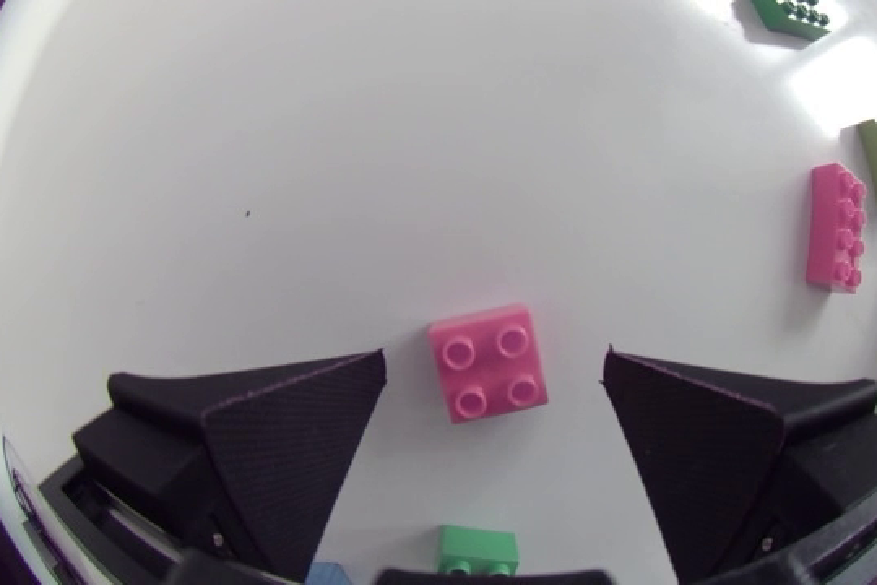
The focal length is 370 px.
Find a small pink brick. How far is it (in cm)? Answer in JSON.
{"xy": [484, 343], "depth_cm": 10.6}
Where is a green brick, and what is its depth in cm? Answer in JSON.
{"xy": [478, 551], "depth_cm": 11.2}
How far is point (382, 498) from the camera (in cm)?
12.4
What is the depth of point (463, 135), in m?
0.13
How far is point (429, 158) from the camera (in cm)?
12.5
